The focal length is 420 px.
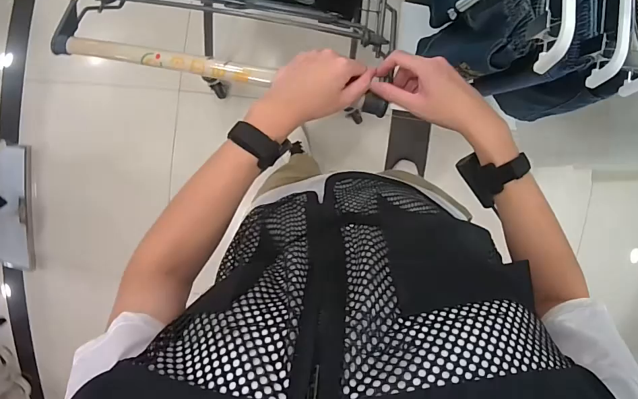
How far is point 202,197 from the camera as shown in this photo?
17.03 inches

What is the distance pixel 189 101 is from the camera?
4.641ft

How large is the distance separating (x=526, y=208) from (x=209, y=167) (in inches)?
13.96

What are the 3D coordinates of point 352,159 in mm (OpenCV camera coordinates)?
(114, -136, 1419)

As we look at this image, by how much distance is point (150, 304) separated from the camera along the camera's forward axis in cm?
39.9

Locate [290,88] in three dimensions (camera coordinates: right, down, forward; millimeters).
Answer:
(-33, -130, 475)

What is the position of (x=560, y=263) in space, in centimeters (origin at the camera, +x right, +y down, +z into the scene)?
(26.9, 7.5, 40.2)

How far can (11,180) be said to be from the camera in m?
1.334

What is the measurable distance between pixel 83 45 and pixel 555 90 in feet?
2.246

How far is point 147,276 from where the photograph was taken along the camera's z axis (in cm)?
40.1

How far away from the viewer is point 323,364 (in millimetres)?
229

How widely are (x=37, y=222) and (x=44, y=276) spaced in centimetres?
26.2

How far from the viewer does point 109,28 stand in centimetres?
118.1

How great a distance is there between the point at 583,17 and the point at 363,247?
35.4 centimetres

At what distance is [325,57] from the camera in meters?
0.476

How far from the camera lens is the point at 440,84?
440 millimetres
